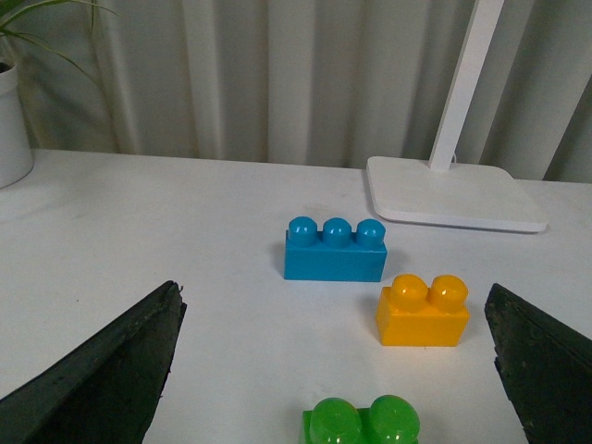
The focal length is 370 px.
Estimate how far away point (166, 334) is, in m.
0.089
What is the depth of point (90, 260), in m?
0.374
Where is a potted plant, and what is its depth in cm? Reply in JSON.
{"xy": [14, 121], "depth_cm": 46.8}
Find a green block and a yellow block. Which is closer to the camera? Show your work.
Green block: at (363, 425), depth ≈ 20.6 cm
Yellow block: at (425, 312), depth ≈ 28.4 cm
Depths: 20.6 < 28.4
Closer: green block
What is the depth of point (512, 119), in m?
0.604
